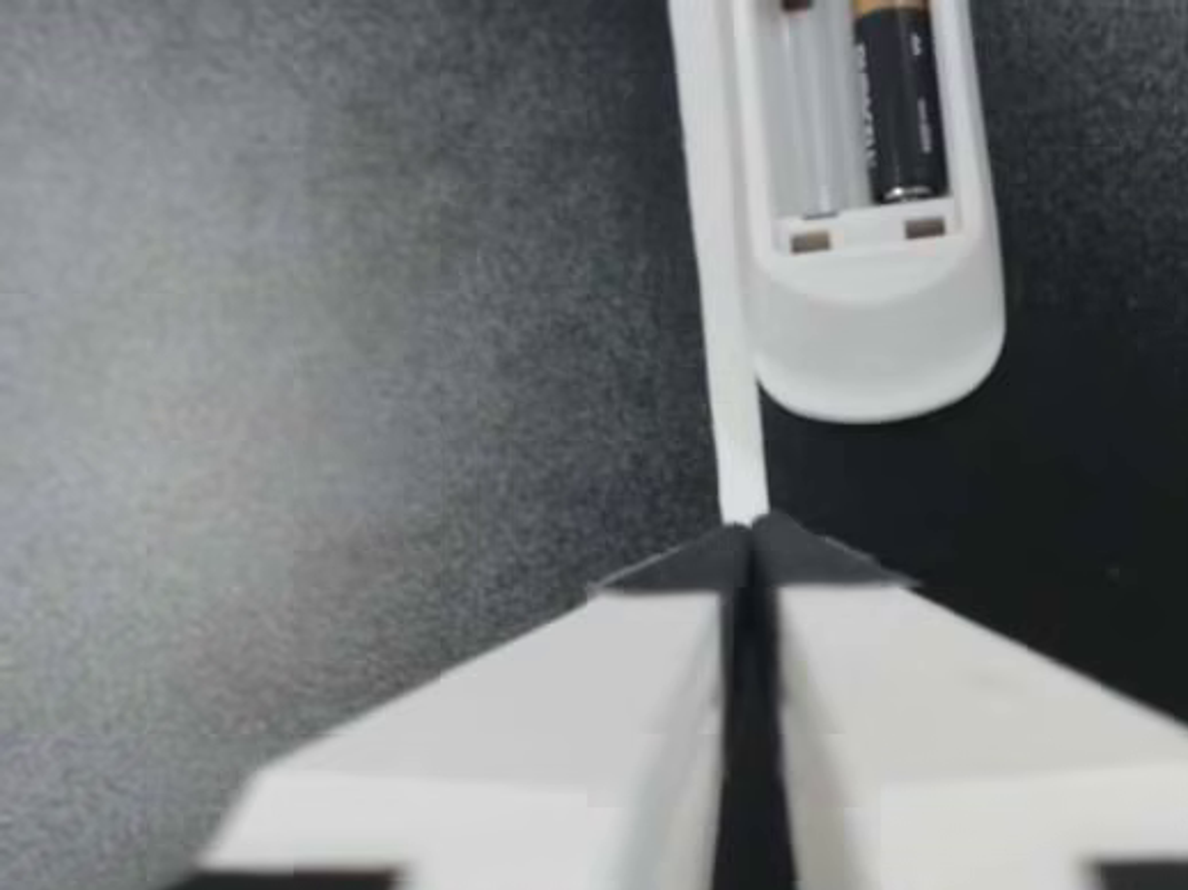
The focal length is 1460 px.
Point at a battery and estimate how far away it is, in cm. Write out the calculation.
Pixel: (904, 154)
Opposite edges: (862, 102), (935, 95)
Size in the image = √((935 − 862)² + (102 − 95)²) = 73 px
True size ≈ 1.3 cm
Distance from the camera = focal length × true size ÷ size in the image = 1460 × 1.3 ÷ 73 = 26.0 cm
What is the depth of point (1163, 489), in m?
0.271
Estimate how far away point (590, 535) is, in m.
0.279
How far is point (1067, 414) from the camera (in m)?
0.273
